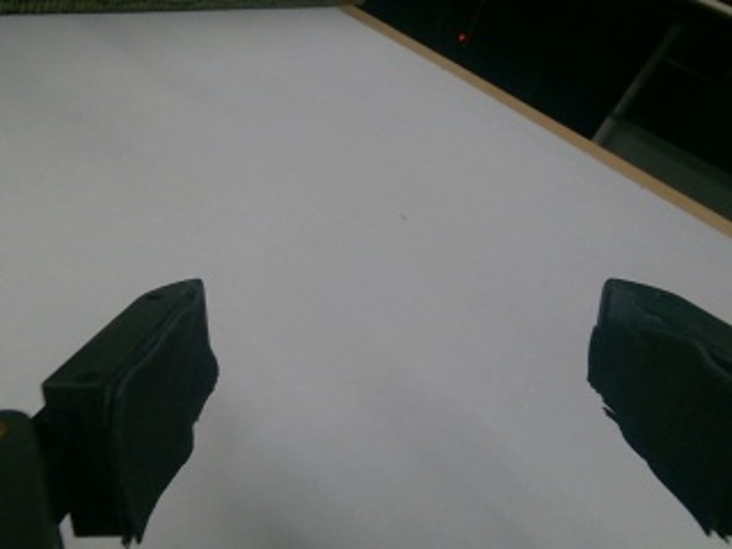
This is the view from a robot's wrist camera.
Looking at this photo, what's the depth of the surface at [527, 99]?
167.3 centimetres
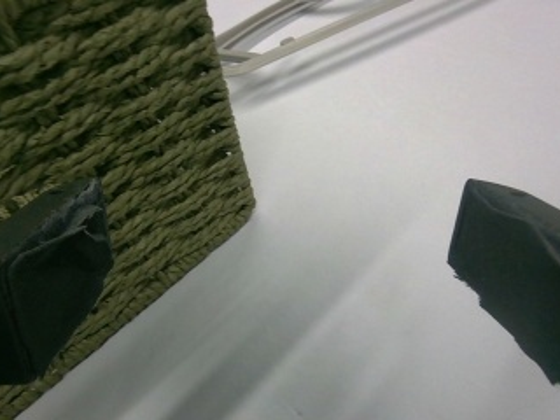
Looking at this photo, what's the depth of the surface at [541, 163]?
18.8 centimetres
